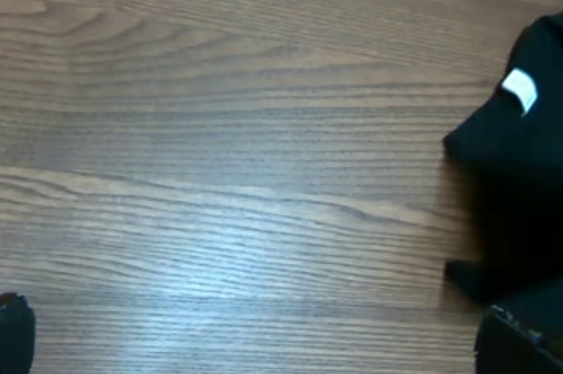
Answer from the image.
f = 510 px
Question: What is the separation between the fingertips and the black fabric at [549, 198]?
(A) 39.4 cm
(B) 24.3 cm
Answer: (A) 39.4 cm

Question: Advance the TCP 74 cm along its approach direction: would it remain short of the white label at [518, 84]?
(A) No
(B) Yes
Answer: (A) No

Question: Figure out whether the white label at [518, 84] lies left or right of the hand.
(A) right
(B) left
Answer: (A) right

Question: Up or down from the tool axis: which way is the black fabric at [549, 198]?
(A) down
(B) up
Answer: (A) down

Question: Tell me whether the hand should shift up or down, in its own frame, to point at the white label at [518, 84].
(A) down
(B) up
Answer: (A) down

